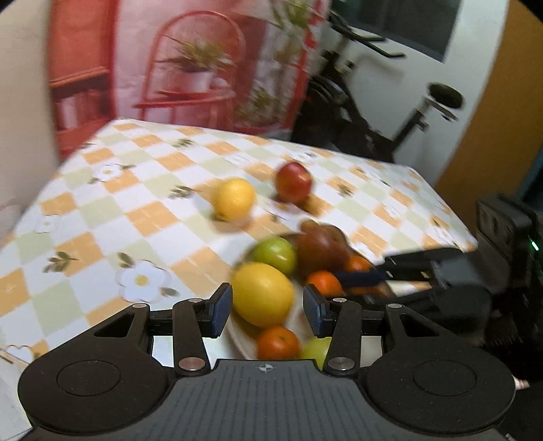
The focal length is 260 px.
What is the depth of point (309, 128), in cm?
145.3
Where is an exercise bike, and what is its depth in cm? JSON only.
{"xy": [321, 124], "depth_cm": 138.9}
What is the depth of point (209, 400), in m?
0.05
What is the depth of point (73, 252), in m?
0.24
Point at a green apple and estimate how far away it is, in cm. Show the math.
Position in the image: (276, 251)
Edge pixels: (257, 244), (296, 262)
Size in pixels = √((296 - 257)² + (262 - 244)²) = 43 px
True size ≈ 4.5 cm
Depth = focal length · true size / size in pixels = 260 · 4.5 / 43 = 27.2 cm
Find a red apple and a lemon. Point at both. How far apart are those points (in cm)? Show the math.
Red apple: pixel (293, 179), depth ≈ 35.4 cm
Lemon: pixel (263, 291), depth ≈ 20.4 cm
Difference across the image ≈ 12.7 cm
Depth difference = 35.4 - 20.4 = 15.0 cm
Distance = √(difference across the image² + depth difference²) = √(12.7² + 15.0²) = 19.7 cm
